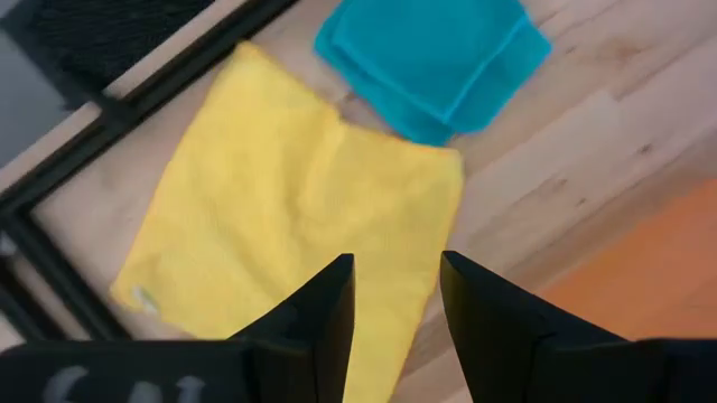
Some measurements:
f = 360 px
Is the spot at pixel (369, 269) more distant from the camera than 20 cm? yes
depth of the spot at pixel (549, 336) 5.8 cm
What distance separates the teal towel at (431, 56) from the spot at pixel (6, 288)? 45.8 cm
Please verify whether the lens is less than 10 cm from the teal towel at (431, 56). no
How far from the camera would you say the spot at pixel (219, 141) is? 34.8 cm
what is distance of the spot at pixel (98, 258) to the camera 36.1 cm
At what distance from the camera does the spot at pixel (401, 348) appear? 36.2 cm
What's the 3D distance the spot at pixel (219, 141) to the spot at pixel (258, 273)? 13.3 cm
